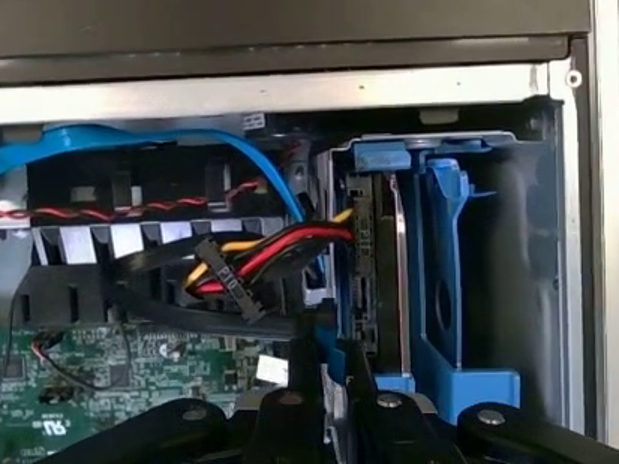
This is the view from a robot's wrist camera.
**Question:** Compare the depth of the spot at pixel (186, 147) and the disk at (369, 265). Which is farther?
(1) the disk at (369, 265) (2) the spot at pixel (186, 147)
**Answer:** (2)

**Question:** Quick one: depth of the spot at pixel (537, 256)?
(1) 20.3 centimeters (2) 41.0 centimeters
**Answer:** (1)

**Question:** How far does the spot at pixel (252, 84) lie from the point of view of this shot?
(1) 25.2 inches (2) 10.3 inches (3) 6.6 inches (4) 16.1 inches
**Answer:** (3)

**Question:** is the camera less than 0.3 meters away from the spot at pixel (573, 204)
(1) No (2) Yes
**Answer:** (2)

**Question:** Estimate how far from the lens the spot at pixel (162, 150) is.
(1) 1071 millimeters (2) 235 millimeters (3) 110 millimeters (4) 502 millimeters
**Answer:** (2)

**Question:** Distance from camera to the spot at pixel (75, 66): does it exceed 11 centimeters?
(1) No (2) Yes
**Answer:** (2)

